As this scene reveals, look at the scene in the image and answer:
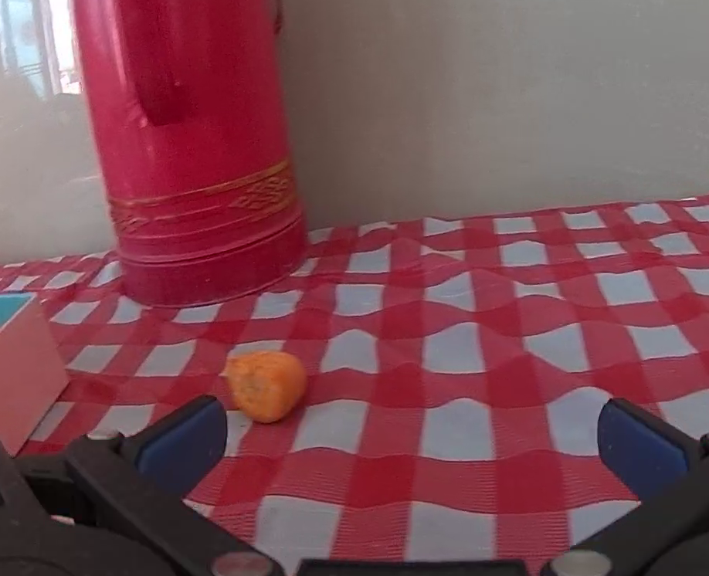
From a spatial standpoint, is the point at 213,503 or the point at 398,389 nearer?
the point at 213,503

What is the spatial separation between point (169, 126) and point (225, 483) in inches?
8.77

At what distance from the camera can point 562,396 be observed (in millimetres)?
235

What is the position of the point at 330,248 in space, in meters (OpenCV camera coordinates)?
(-0.018, -0.030, 0.438)

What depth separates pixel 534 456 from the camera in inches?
8.19

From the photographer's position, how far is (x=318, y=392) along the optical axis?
0.883ft

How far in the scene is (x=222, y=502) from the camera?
0.209 metres

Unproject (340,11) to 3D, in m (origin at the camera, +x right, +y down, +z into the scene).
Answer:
(-0.015, -0.226, 0.435)

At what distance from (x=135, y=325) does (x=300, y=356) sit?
5.22 inches

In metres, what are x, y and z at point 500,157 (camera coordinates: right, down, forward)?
(0.122, -0.110, 0.467)

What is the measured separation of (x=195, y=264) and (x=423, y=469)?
22.3cm

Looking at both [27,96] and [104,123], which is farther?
[27,96]

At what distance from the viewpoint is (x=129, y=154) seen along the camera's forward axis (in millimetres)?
351

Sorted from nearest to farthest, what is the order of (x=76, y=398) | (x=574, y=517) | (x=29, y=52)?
(x=574, y=517), (x=76, y=398), (x=29, y=52)

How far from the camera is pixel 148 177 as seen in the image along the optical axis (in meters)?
0.355

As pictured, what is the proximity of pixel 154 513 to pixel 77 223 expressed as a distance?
55.3cm

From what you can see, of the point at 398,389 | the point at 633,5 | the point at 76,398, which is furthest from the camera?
the point at 633,5

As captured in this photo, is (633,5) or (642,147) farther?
(642,147)

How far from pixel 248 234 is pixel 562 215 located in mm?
244

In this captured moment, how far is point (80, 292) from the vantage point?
42.7cm

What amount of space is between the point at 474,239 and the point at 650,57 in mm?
225

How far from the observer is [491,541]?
175 mm

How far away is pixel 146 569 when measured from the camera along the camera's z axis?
2.23 inches
